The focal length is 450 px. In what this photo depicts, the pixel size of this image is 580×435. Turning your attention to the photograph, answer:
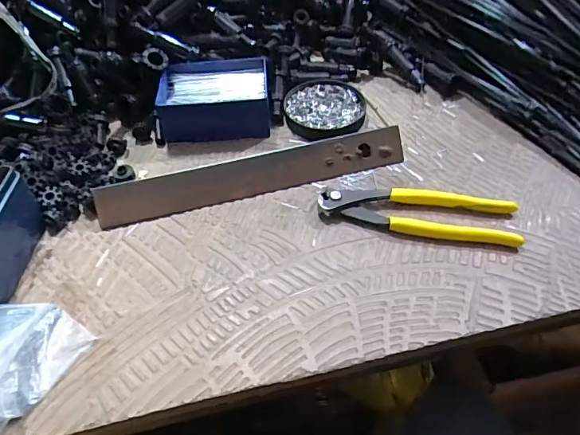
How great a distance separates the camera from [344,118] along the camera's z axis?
46.9 centimetres

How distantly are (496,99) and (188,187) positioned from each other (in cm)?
33.1

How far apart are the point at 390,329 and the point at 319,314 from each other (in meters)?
0.053

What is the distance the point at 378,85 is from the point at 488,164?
0.533ft

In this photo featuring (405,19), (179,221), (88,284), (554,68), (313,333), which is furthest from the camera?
(405,19)

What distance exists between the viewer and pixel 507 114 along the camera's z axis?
46.2 cm

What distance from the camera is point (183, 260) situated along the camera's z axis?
36.8 centimetres

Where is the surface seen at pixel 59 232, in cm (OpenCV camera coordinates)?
(-20.3, 1.3, 39.3)

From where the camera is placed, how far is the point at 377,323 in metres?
0.325

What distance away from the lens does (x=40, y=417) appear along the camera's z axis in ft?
0.960

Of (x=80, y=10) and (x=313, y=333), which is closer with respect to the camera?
(x=313, y=333)

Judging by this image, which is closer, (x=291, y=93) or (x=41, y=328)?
(x=41, y=328)

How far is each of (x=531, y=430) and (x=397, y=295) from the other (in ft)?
3.483

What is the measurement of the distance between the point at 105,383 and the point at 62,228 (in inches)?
6.12

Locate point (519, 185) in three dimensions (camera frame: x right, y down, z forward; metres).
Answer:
(0.210, -0.029, 0.406)

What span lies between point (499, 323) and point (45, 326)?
0.333 metres

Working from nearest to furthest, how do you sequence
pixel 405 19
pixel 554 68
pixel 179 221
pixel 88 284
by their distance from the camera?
pixel 88 284, pixel 179 221, pixel 554 68, pixel 405 19

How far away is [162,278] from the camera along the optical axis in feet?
1.172

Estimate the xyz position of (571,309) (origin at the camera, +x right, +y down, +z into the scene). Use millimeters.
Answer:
(208, 68, 328)

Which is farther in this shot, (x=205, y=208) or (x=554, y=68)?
(x=554, y=68)

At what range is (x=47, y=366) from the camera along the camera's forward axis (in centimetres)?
31.1

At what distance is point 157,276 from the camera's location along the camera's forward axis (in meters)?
0.359

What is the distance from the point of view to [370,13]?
1.835ft
